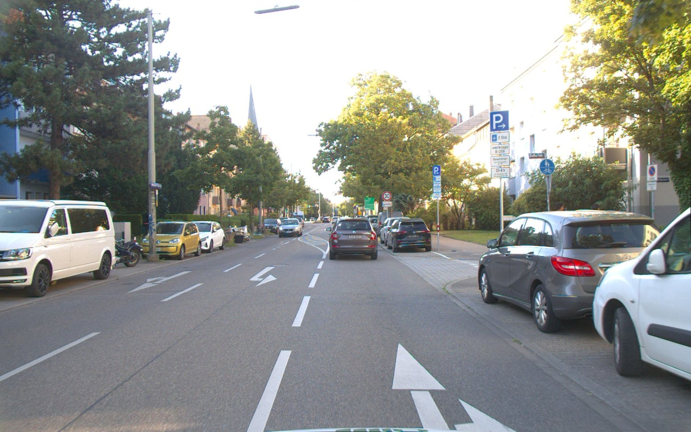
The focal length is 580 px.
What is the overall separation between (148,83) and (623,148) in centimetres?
2276

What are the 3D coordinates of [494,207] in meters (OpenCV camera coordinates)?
(11.78, -0.40, 47.77)

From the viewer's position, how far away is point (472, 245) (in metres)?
29.7

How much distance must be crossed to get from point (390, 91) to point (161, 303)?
38.9m

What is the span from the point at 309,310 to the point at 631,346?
17.8ft

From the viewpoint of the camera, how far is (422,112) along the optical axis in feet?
149

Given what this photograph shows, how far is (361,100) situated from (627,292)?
131 feet

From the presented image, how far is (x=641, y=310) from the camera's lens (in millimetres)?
5338

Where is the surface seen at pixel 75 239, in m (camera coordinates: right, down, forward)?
(-6.57, 0.62, 13.87)

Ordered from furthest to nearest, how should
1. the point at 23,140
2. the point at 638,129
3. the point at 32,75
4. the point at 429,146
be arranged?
the point at 429,146
the point at 23,140
the point at 638,129
the point at 32,75

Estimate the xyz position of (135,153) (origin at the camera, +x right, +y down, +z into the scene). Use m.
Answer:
(-9.06, -2.37, 24.36)

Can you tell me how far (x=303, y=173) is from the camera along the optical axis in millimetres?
79215

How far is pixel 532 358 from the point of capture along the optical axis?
21.3 feet

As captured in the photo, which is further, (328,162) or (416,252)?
(328,162)

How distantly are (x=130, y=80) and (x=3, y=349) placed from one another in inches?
890

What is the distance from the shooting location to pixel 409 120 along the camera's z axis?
4367 centimetres

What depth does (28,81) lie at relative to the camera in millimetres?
20997

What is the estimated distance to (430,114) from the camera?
4616 centimetres

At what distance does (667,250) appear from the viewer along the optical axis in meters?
4.90

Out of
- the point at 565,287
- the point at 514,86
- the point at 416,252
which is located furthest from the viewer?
the point at 514,86

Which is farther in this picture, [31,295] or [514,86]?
[514,86]

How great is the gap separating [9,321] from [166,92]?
2093 centimetres
